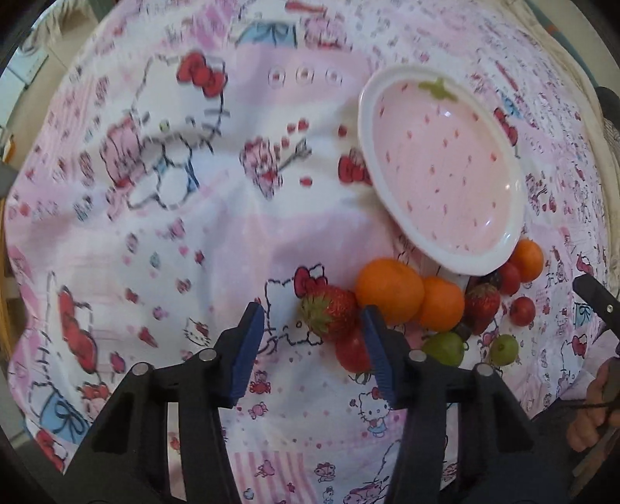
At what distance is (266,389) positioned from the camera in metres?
0.135

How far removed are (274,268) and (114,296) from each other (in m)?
0.122

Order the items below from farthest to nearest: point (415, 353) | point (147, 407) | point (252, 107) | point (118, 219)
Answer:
point (252, 107) → point (118, 219) → point (415, 353) → point (147, 407)

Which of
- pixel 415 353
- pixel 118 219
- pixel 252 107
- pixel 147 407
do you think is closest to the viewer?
pixel 147 407

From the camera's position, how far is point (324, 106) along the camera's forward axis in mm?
164

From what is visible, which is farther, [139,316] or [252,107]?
[252,107]

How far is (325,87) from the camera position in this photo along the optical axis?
0.166 meters

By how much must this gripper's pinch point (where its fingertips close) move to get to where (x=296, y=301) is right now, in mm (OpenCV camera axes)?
(-9, -2, 17)

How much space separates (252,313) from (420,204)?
0.147m

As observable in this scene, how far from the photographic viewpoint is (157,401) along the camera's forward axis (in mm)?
58

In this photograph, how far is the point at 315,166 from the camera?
0.161 metres

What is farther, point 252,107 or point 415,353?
point 252,107

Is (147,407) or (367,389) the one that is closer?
(147,407)

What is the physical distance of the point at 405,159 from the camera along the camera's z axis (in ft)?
0.576

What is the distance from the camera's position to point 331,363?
14.5 cm

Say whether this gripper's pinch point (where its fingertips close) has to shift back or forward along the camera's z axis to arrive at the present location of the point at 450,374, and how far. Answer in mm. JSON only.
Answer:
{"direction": "back", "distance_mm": 65}

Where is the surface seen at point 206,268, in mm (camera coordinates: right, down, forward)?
(-68, 12, 144)

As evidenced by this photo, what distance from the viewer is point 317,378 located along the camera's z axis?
0.140 m

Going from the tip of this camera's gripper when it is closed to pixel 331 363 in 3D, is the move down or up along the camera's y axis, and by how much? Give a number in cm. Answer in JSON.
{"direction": "down", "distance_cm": 4.1}

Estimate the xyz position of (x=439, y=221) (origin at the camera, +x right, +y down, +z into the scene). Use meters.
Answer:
(0.103, -0.022, 0.173)

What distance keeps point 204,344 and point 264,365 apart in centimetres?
4.3

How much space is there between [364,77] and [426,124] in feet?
0.237

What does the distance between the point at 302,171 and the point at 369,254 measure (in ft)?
0.239

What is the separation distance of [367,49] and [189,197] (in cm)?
21.6

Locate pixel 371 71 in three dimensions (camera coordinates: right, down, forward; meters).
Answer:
(0.057, -0.172, 0.178)

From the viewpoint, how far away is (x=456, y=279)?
16.7 centimetres

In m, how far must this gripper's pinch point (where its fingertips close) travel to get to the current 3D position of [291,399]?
0.067
